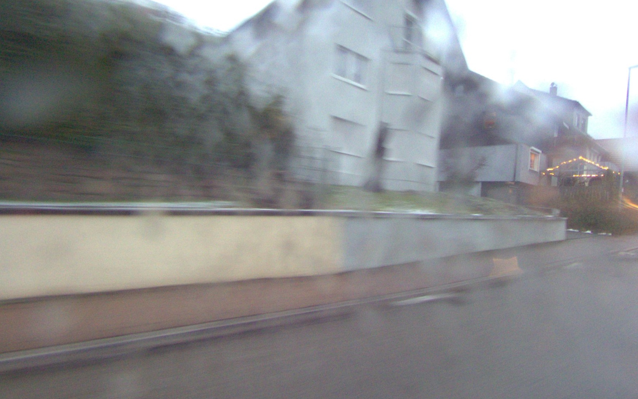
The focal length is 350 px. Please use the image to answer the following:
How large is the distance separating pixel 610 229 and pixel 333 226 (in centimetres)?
1781

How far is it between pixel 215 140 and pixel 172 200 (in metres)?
1.49

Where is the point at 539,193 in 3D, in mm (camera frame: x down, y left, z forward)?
(-326, -12365, 20101)

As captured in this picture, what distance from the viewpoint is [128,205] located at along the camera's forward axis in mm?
5632

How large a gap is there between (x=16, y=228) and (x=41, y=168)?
234 centimetres

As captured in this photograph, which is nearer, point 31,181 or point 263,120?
point 31,181

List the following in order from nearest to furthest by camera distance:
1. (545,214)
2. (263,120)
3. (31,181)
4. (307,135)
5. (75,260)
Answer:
(75,260)
(31,181)
(263,120)
(307,135)
(545,214)

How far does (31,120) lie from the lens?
6141 mm

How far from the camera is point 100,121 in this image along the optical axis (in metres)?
6.56

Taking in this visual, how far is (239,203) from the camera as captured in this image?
704 cm

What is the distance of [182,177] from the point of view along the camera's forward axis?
7545mm

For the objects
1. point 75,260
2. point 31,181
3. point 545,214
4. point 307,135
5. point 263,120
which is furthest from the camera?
point 545,214

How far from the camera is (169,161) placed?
7.50 m

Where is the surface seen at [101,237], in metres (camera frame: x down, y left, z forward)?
(0.53, 3.12, 5.02)

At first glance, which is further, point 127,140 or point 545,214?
point 545,214

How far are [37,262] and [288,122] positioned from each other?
25.2ft

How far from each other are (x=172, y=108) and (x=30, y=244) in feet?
11.2

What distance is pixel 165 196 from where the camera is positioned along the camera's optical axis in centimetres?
732

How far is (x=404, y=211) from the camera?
851 centimetres

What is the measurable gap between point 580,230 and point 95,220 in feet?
68.7

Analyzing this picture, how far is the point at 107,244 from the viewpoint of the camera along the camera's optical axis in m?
5.07

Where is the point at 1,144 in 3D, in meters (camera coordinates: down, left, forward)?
(-0.93, 5.65, 6.20)

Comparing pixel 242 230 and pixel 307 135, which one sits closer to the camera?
pixel 242 230
